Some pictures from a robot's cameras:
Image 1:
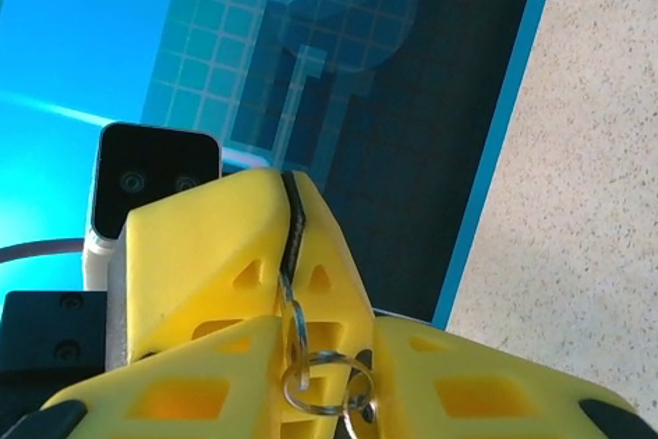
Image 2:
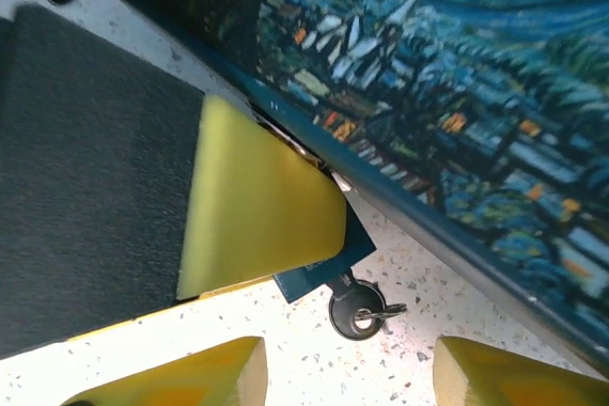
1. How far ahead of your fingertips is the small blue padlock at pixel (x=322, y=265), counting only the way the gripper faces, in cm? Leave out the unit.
1
